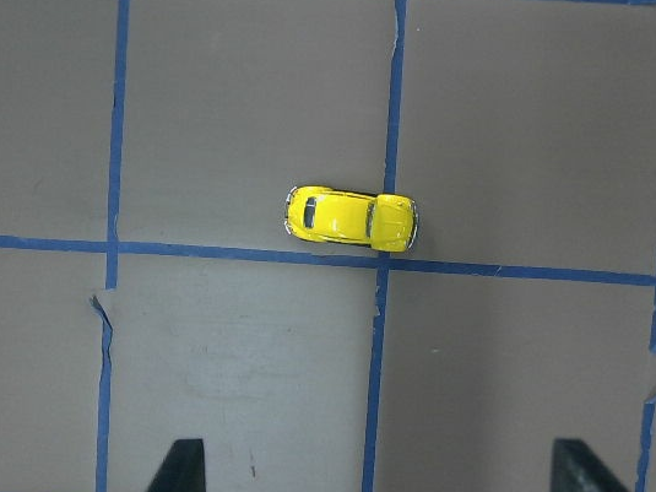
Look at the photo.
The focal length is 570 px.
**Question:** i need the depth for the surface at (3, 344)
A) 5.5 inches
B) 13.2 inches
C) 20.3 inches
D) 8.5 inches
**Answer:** C

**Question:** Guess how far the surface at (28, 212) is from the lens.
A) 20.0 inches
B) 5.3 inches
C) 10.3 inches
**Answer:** A

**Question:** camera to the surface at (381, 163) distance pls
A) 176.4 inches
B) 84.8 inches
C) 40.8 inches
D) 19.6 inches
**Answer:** D

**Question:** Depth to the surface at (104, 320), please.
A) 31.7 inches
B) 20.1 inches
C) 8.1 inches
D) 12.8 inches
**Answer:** B

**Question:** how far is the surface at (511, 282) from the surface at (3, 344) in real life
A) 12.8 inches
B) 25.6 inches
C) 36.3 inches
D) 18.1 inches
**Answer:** D

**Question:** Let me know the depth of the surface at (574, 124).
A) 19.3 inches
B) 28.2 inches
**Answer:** A

